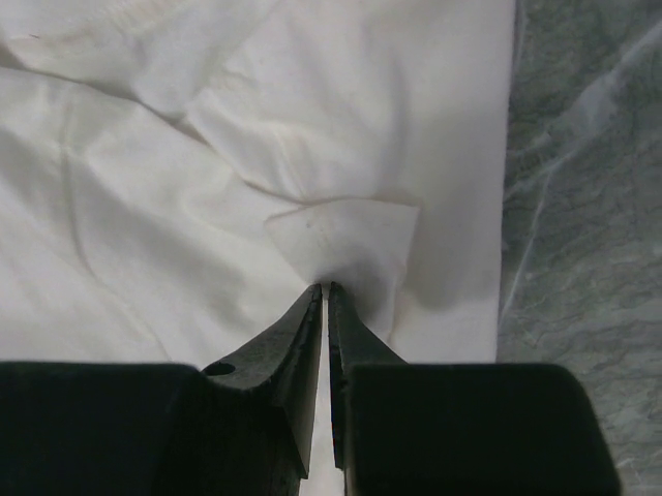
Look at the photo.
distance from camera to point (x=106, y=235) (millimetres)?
About 163 millimetres from the camera.
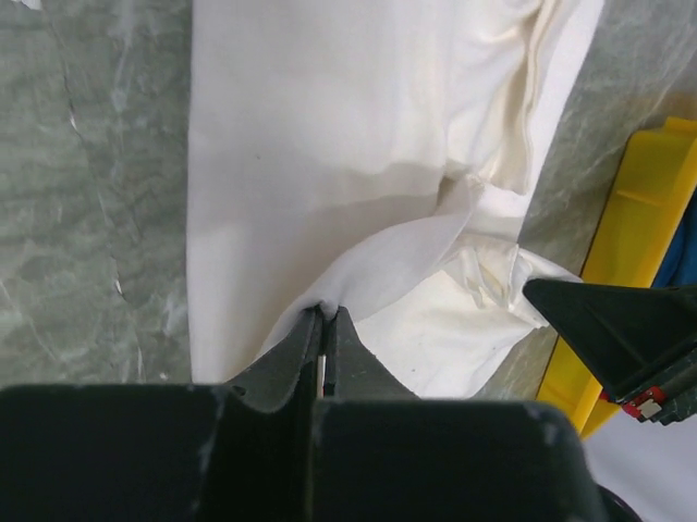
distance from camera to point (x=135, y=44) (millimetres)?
About 142 millimetres from the camera.
